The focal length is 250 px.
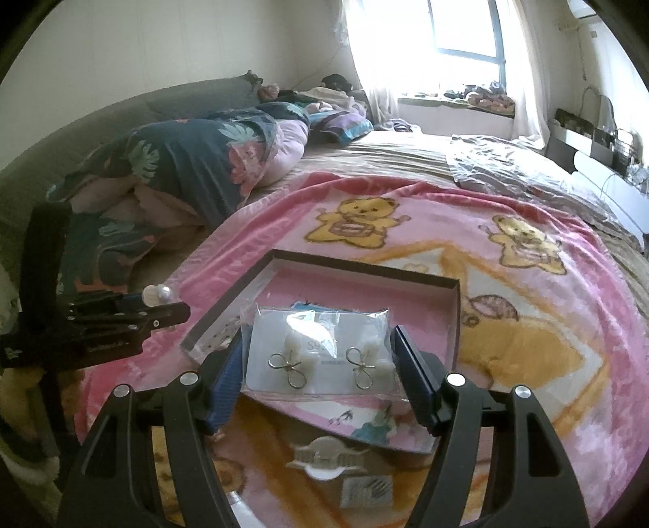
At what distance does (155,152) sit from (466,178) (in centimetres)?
78.9

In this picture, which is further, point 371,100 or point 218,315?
point 371,100

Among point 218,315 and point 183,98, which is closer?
point 218,315

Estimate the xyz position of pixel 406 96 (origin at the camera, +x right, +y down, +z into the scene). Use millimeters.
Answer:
(906, -1815, 2098)

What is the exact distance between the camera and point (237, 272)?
0.44 metres

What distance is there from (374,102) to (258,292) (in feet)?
8.18

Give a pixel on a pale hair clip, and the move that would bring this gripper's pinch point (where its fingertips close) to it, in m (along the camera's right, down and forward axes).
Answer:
(329,457), offset (0.005, 0.120, 0.032)

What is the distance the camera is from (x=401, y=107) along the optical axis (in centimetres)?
216.4

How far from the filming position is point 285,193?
2.114 ft

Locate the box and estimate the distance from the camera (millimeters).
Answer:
[365, 272], 356 millimeters

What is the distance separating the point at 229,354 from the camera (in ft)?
0.29

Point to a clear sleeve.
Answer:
(321, 349)

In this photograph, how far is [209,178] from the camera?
47.9 centimetres

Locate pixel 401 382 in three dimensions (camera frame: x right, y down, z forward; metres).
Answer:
(0.035, 0.051, 0.097)

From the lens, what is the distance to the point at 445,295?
0.31 meters

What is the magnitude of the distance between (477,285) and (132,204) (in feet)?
2.59

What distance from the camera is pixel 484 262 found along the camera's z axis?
1.191 feet

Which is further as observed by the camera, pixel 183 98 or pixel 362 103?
pixel 362 103

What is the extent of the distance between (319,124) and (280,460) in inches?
52.79

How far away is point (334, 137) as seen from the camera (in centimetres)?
111.6
